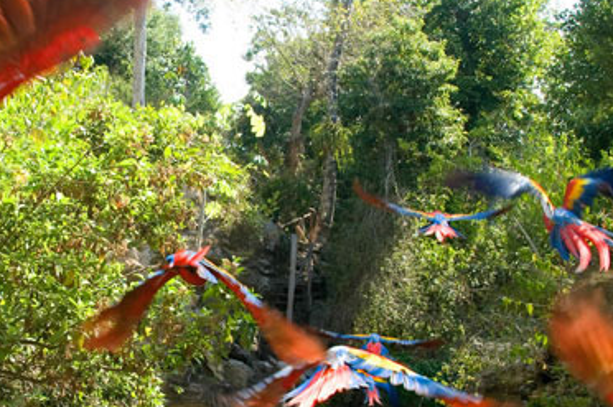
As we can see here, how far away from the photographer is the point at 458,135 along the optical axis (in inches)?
761

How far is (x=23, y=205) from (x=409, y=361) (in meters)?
11.2

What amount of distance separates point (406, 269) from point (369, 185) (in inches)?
104

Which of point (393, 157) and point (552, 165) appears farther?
point (393, 157)

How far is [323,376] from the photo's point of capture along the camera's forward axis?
169 inches

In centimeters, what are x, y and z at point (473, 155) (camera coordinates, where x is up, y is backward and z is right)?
(74, -1879, 261)

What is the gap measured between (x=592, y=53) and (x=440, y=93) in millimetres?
3685

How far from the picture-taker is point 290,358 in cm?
389

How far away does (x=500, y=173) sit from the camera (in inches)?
232

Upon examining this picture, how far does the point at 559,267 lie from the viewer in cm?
949

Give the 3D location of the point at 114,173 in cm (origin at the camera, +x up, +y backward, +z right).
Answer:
(17, -634, -106)

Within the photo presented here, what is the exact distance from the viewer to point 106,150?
6.59 metres

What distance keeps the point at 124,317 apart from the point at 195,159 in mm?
3085

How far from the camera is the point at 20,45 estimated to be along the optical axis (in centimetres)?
202

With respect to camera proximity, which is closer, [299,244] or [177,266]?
[177,266]

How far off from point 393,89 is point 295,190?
2.60m

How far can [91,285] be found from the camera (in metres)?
6.21

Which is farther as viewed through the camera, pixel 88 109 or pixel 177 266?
pixel 88 109

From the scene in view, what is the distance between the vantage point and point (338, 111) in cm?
2029

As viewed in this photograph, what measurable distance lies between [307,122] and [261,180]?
1.40 m

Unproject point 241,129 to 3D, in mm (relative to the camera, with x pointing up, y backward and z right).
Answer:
(1345, -21152, -1192)

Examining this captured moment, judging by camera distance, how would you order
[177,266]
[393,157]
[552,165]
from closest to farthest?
[177,266] → [552,165] → [393,157]

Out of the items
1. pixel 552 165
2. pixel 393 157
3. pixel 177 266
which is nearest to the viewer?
pixel 177 266
